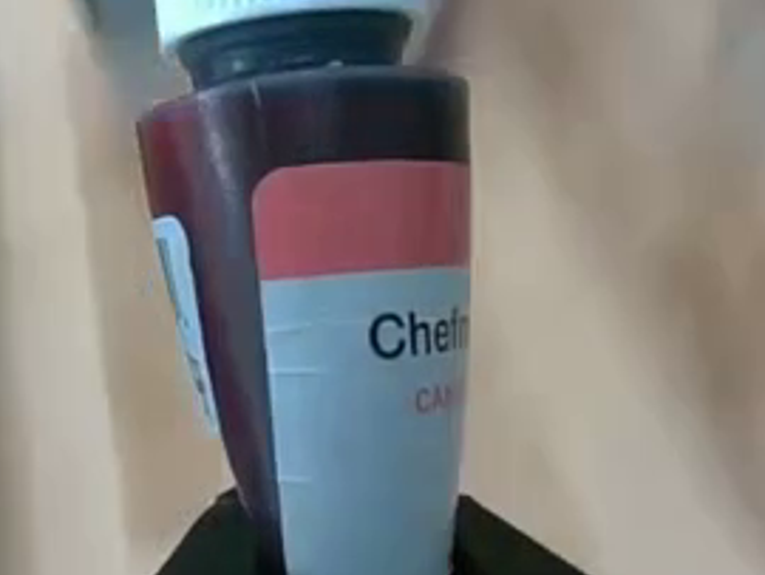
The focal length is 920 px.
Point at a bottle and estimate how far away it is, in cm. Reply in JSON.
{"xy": [307, 157], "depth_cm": 7.8}
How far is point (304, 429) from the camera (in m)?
0.083
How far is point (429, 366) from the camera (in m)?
0.082
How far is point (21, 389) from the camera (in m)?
0.303
